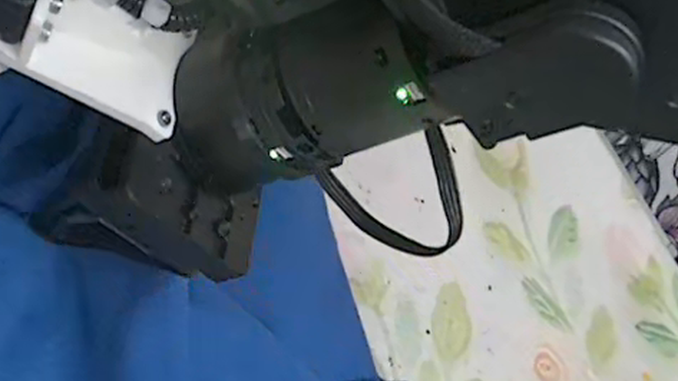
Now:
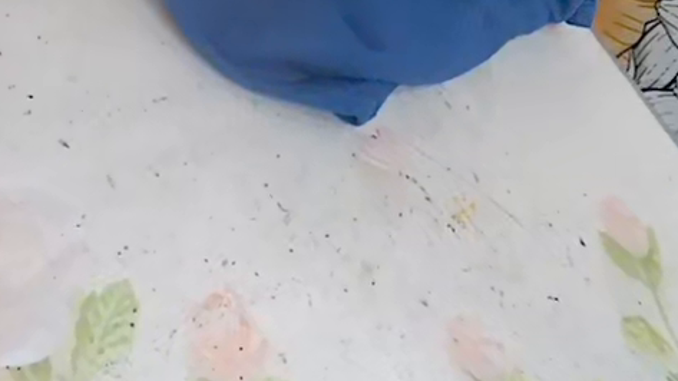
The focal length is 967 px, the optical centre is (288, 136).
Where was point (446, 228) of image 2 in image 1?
hidden
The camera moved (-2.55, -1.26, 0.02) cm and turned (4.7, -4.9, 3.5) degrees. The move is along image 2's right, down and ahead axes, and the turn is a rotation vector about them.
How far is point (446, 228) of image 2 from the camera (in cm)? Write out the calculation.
Match in image 1: hidden, so can't triangulate
Estimated depth: about 60.1 cm
